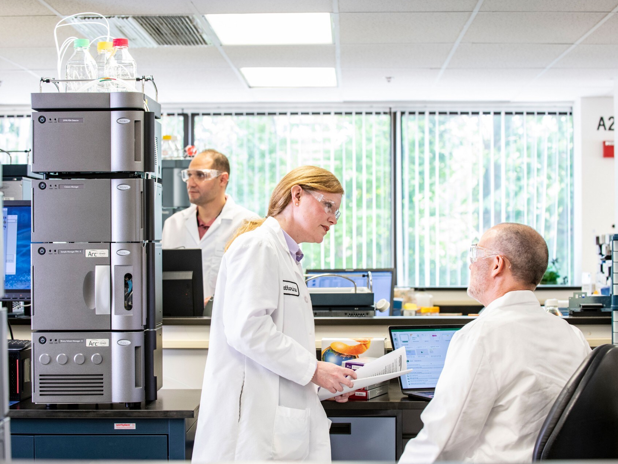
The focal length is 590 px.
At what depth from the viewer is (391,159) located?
5.61 meters

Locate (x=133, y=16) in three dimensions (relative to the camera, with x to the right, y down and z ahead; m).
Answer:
(-1.01, -1.25, 3.39)

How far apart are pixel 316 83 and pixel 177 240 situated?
6.68ft

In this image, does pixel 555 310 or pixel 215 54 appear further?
pixel 215 54

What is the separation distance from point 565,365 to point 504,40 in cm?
296

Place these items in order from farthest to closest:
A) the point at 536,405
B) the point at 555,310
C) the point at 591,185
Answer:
the point at 591,185
the point at 555,310
the point at 536,405

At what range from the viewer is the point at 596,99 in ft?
17.5

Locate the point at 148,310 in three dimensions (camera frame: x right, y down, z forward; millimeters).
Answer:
(-493, 242, 1795)

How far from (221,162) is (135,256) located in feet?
5.37

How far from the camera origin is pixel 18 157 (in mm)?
6050

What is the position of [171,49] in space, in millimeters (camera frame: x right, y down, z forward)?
(-930, -1234, 3981)

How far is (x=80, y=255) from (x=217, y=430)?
0.65 metres

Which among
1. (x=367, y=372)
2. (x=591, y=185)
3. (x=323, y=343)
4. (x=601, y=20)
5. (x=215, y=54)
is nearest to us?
(x=367, y=372)

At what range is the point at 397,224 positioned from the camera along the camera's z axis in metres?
5.60

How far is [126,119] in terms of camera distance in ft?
5.66

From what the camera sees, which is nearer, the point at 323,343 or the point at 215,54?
the point at 323,343

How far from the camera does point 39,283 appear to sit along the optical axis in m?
1.74

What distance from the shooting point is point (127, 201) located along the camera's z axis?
5.66ft

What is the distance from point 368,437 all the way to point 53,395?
994 mm

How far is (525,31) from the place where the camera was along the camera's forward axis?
143 inches

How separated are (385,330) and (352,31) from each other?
2023mm

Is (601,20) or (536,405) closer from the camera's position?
(536,405)

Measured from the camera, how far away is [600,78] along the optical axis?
4.72 m
